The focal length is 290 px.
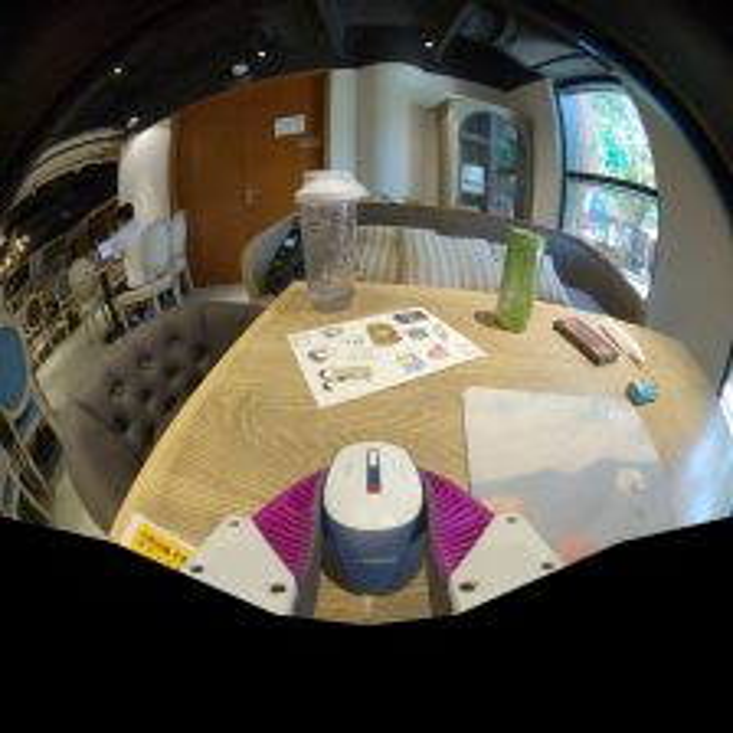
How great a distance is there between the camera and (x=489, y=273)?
109.1 centimetres

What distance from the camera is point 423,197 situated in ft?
8.028

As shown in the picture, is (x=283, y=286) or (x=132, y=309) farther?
(x=132, y=309)

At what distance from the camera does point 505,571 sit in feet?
0.201

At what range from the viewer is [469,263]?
111.5 centimetres

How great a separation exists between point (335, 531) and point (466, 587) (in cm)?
6.0

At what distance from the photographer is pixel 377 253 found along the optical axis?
1.251 metres

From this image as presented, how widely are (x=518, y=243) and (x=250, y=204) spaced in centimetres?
306.1

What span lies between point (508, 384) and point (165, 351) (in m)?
0.699

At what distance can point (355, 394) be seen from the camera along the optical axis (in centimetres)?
29.1

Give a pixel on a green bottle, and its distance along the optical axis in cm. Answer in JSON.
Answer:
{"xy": [518, 276], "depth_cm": 36.1}

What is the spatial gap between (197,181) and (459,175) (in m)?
2.777

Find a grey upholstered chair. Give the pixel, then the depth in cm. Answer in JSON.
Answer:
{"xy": [132, 361], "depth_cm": 47.4}

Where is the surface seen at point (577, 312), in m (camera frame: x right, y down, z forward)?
(0.465, -0.118, 0.498)

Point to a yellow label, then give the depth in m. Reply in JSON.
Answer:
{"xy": [158, 544], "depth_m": 0.139}

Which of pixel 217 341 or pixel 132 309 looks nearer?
pixel 217 341

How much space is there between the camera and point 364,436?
245 millimetres

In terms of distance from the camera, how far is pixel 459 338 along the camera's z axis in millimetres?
381

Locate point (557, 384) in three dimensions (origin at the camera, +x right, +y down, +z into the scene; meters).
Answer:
(0.237, 0.023, 0.298)

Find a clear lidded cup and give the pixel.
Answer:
(328, 237)

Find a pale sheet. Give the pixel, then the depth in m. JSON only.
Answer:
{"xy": [551, 430], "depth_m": 0.239}
